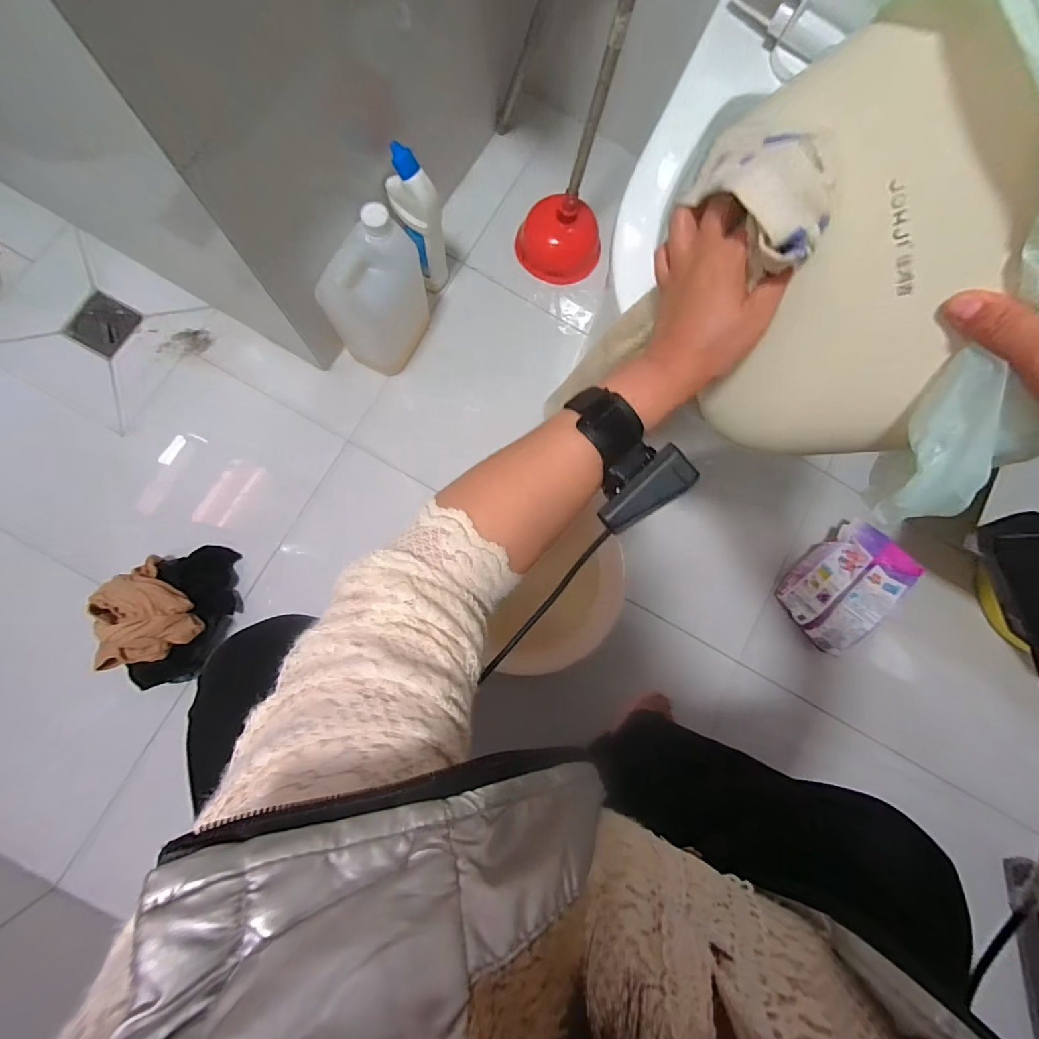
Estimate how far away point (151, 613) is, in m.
0.591
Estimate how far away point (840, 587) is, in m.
0.762
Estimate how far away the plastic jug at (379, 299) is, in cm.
70.0
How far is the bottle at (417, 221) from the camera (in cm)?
71.1
